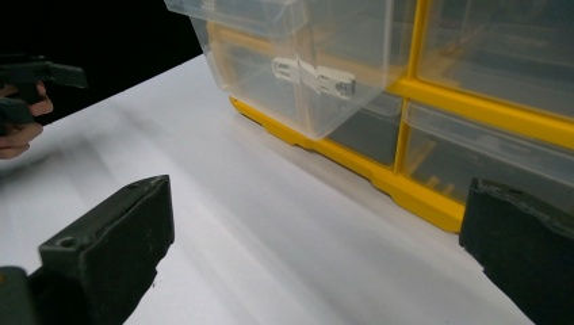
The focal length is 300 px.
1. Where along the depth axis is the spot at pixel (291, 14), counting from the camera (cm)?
12.3 centimetres
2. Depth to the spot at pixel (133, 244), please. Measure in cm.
6.9 centimetres
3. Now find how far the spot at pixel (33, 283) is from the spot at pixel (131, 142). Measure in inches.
16.1 inches
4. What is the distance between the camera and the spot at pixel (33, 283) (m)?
0.053 metres
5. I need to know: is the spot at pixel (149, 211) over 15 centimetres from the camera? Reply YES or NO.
NO
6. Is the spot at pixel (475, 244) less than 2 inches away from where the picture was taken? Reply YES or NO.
NO
